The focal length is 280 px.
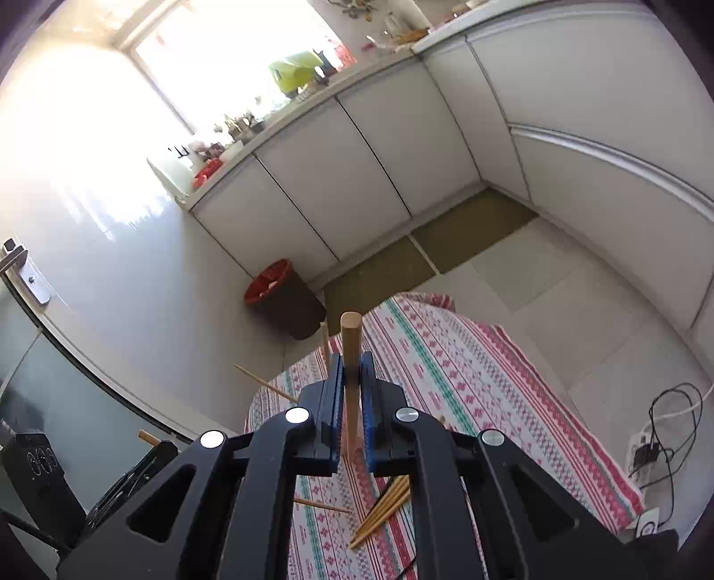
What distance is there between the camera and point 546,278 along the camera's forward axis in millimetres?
711

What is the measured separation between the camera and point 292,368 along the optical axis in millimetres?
674

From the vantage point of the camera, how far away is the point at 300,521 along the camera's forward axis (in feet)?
1.206

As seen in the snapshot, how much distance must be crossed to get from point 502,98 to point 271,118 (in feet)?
4.073

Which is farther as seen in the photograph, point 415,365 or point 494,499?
point 415,365

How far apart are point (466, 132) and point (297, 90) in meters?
1.010

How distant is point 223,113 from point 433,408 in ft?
6.094

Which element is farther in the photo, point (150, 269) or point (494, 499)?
point (150, 269)

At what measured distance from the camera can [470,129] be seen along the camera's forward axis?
912mm

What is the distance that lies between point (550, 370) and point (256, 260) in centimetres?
125.5

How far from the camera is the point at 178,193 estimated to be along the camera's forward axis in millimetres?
1008

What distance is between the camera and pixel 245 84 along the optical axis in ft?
4.067

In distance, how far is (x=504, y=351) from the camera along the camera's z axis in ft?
1.336

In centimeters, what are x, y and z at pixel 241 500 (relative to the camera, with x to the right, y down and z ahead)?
(-2.3, 4.2, 4.1)

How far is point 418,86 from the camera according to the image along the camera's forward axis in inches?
34.37

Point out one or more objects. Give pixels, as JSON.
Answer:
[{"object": "power strip", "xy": [637, 444]}]

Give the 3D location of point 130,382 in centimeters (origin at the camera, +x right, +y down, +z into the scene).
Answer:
(-45.9, 18.2, 41.1)

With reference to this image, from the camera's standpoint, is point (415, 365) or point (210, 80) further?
point (210, 80)
